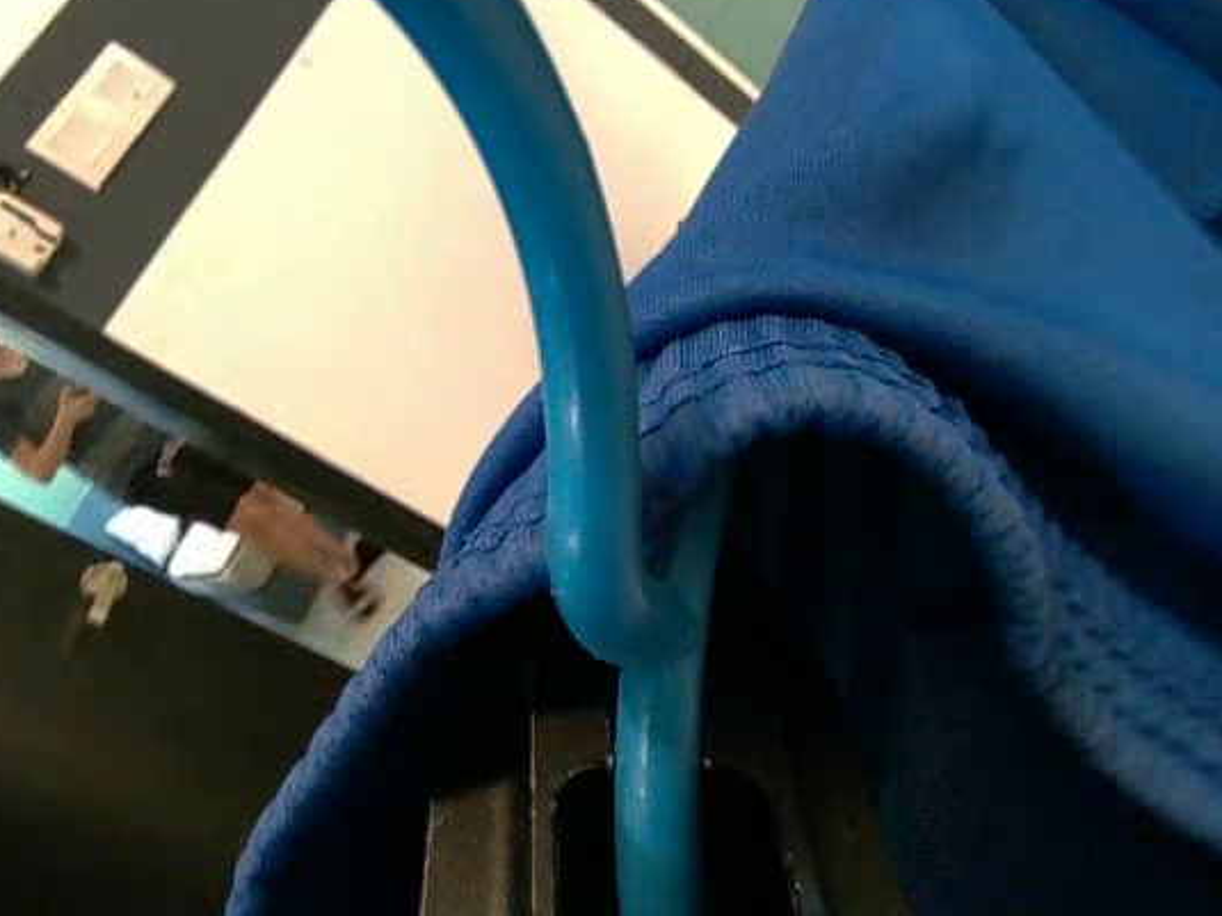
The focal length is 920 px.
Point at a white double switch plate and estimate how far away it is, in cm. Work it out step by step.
Location: (87, 133)
Opposite edges: (61, 169), (143, 60)
Size in pixels = sqrt((143 - 61)**2 + (169 - 60)**2) = 136 px
Real size ~ 15.3 cm
Distance from the camera = focal length * real size / size in pixels = 920 * 15.3 / 136 = 103.5 cm
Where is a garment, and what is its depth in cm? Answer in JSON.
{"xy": [1006, 197], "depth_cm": 10.9}
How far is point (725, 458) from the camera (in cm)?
6.6
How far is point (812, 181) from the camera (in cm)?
11.7
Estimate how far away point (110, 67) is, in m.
0.99
